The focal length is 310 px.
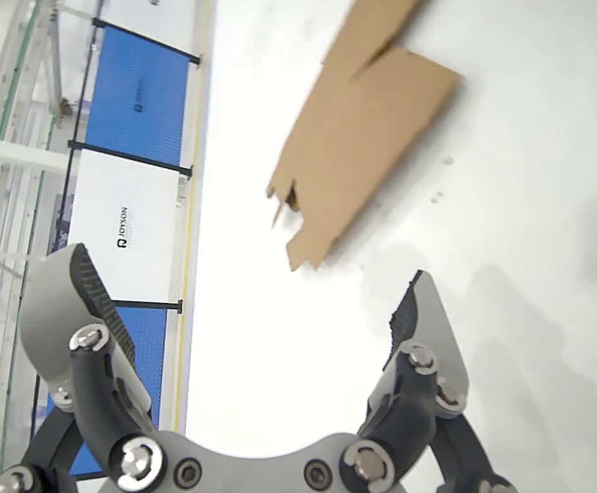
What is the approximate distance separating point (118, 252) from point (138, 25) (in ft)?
8.125

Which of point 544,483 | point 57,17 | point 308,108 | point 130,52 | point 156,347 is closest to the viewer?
point 544,483

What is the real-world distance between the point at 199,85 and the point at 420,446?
148.58 inches

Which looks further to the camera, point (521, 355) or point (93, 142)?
point (93, 142)

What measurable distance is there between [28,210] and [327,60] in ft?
18.606

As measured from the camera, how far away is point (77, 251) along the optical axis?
0.316 ft

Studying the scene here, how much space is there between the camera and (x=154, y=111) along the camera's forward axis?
2.931 meters

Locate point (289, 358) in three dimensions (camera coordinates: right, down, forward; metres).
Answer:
(-0.008, 0.100, 0.271)

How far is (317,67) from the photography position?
306 mm

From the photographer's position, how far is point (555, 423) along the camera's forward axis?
0.127m

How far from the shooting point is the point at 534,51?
0.514 ft

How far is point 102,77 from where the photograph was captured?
272.4 centimetres

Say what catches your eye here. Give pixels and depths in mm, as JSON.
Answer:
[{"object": "carton", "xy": [367, 118], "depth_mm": 222}, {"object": "desk", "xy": [546, 247], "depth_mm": 142}]

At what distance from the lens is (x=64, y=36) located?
4.529 metres

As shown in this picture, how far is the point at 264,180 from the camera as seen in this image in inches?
14.19

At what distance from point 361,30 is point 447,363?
0.830 feet

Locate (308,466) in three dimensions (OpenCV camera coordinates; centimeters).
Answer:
(0.2, 4.4, 6.0)

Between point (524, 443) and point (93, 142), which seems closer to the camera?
point (524, 443)
